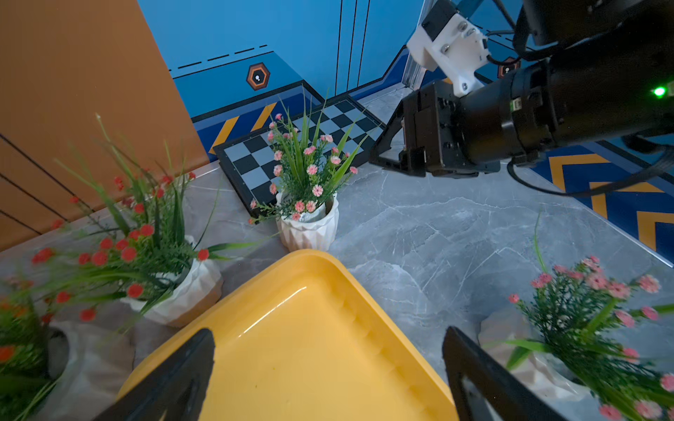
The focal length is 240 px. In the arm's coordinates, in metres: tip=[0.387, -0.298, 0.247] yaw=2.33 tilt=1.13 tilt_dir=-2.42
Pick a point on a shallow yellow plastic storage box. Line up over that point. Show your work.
Shallow yellow plastic storage box: at (314, 355)
Spot straight below the gripper: (316, 380)
Gap right in the picture ≈ -0.003 m
Gap up in the picture ≈ 0.023 m
Picture right, in the arm's axes = (cos(yaw), sin(yaw)) = (cos(2.33), sin(2.33)) = (-0.688, 0.725)
Picture up, in the arm's axes = (-sin(yaw), cos(yaw)) = (-0.725, -0.688)
Move = gap right × picture right + gap up × picture up = -0.003 × (-0.688, 0.725) + 0.023 × (-0.725, -0.688) = (-0.015, -0.018) m
Target = tip + move = (0.387, -0.298) + (-0.015, -0.018) = (0.372, -0.316) m
Length of the move = √((-0.015)² + (-0.018)²) = 0.023 m
Already lined up (within 0.02 m)? 0.023 ≥ 0.02, so no
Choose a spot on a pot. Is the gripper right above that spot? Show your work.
Pot: at (310, 233)
Spot straight below the gripper: (316, 380)
Gap right in the picture ≈ -0.015 m
Gap up in the picture ≈ 0.147 m
Picture right, in the arm's axes = (cos(yaw), sin(yaw)) = (cos(2.33), sin(2.33)) = (-0.688, 0.725)
Picture up, in the arm's axes = (-sin(yaw), cos(yaw)) = (-0.725, -0.688)
Move = gap right × picture right + gap up × picture up = -0.015 × (-0.688, 0.725) + 0.147 × (-0.725, -0.688) = (-0.096, -0.112) m
Target = tip + move = (0.387, -0.298) + (-0.096, -0.112) = (0.291, -0.410) m
Length of the move = √((-0.096)² + (-0.112)²) = 0.148 m
Lined up (within 0.02 m)? 0.148 ≥ 0.02, so no
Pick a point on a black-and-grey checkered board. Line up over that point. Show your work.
Black-and-grey checkered board: at (244, 155)
Spot straight below the gripper: (316, 380)
Gap right in the picture ≈ -0.140 m
Gap up in the picture ≈ 0.306 m
Picture right, in the arm's axes = (cos(yaw), sin(yaw)) = (cos(2.33), sin(2.33)) = (-0.688, 0.725)
Picture up, in the arm's axes = (-sin(yaw), cos(yaw)) = (-0.725, -0.688)
Move = gap right × picture right + gap up × picture up = -0.140 × (-0.688, 0.725) + 0.306 × (-0.725, -0.688) = (-0.126, -0.312) m
Target = tip + move = (0.387, -0.298) + (-0.126, -0.312) = (0.261, -0.610) m
Length of the move = √((-0.126)² + (-0.312)²) = 0.336 m
Already lined up (within 0.02 m)? 0.336 ≥ 0.02, so no
